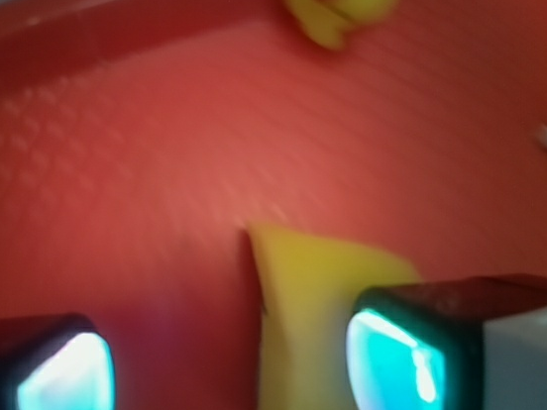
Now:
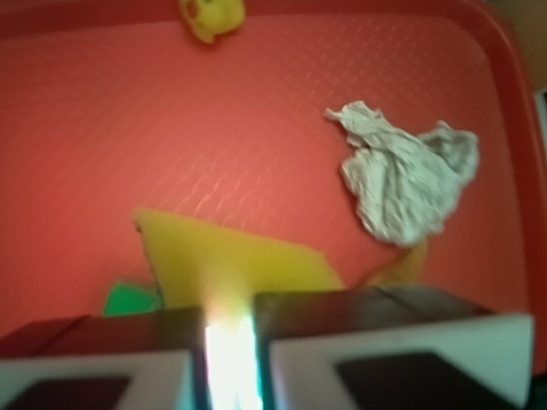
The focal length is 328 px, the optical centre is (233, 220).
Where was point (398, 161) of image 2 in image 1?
out of view
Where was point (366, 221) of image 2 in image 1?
out of view
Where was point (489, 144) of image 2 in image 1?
out of view
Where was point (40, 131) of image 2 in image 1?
[66, 270]
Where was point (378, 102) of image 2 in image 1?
out of view
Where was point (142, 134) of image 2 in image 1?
[256, 236]
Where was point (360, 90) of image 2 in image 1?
out of view
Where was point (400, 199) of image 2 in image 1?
out of view
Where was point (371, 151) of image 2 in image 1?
out of view
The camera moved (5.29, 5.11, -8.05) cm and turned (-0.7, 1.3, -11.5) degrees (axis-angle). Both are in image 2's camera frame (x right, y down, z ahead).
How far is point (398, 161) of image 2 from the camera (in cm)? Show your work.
Match in image 1: out of view, so can't triangulate
Depth ≈ 16.8 cm
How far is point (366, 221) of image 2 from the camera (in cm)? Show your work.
Match in image 1: out of view, so can't triangulate
Depth ≈ 17.8 cm
